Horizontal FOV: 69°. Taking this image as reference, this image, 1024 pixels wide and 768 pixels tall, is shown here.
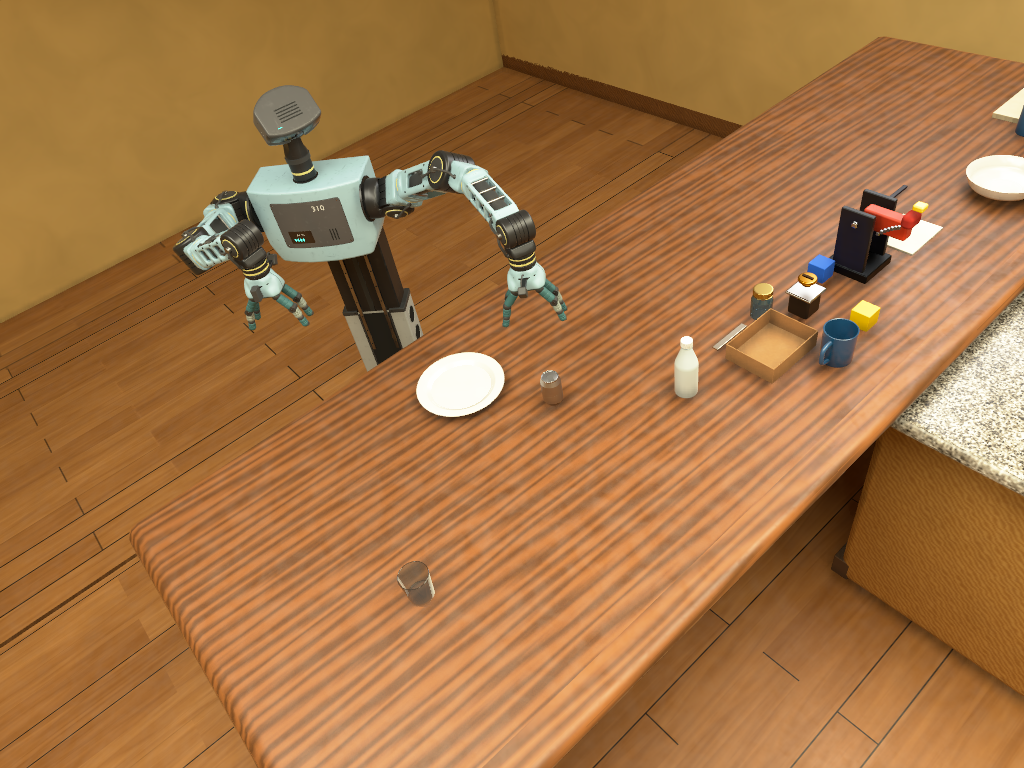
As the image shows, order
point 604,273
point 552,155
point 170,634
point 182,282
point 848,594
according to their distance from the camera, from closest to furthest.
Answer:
point 604,273
point 848,594
point 170,634
point 182,282
point 552,155

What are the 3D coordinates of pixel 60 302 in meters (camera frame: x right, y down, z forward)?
(-2.721, -0.491, 4.521)

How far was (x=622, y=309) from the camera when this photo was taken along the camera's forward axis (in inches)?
82.85

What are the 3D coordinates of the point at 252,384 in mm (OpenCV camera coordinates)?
(-1283, 2, 3707)

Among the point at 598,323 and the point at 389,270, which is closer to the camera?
the point at 598,323

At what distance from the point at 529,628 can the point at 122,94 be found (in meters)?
4.225

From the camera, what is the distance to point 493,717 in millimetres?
1364

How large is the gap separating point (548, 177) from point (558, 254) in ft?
8.156

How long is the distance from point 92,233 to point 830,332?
4.374 metres

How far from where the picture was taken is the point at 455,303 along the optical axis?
12.830 feet

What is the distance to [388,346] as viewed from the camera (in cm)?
258.1

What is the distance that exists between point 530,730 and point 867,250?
146.0cm

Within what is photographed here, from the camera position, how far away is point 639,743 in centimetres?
225.7

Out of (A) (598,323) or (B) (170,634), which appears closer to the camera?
(A) (598,323)

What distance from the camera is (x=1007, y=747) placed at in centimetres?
209.9

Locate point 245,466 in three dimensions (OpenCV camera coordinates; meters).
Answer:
(-0.677, 0.209, 1.904)

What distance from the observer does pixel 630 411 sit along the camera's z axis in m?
1.832

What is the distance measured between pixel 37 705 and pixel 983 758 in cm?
305.0

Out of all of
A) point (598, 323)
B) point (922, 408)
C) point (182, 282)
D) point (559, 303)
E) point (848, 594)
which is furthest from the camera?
point (182, 282)

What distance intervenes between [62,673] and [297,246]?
1890 mm

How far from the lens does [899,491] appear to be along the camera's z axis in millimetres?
2085

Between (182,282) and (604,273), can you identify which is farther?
(182,282)

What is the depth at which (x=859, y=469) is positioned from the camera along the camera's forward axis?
281.4 cm
